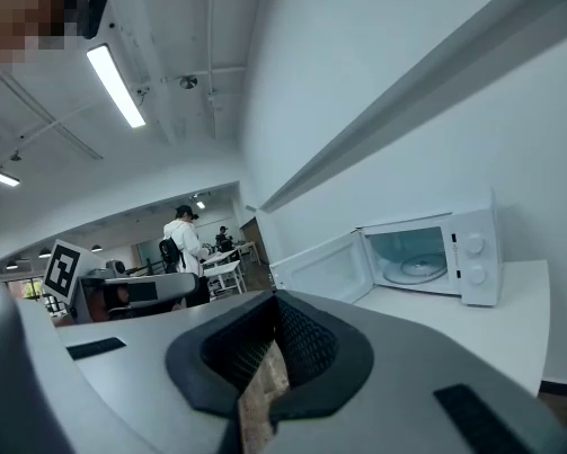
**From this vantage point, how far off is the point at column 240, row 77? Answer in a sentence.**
The z-distance from the camera to the point at column 240, row 77 is 1754 mm.

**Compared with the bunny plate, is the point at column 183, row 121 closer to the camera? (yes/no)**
There isn't a bunny plate in this view.

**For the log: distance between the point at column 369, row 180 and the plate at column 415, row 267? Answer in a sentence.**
A string stretched from the point at column 369, row 180 to the plate at column 415, row 267 would measure 577 mm.

